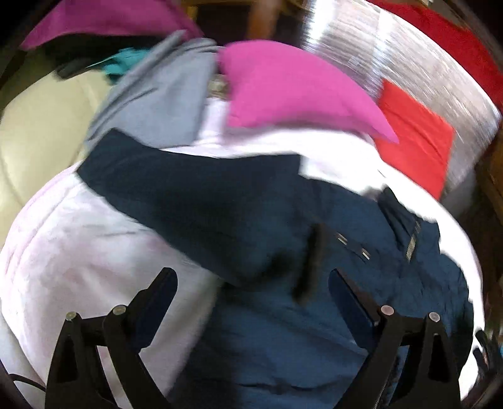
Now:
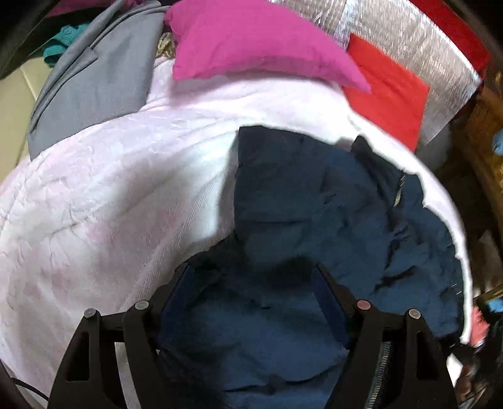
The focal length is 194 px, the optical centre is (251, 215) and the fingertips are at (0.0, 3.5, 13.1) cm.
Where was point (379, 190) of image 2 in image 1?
[396, 237]
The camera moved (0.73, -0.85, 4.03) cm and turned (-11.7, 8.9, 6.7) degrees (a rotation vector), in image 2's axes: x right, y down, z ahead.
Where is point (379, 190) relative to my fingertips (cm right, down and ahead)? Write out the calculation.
In image 1: (396, 237)
Lens distortion: too large to triangulate
Estimated depth ≈ 24.3 cm
Right of the camera ≈ 19.3 cm
Down from the camera ≈ -3.7 cm
Offset = (right, down, depth) − fingertips = (19.3, -3.7, 24.3) − (0.0, 3.5, 13.1) = (19.3, -7.2, 11.2) cm
Would the fingertips close on that exact spot? no
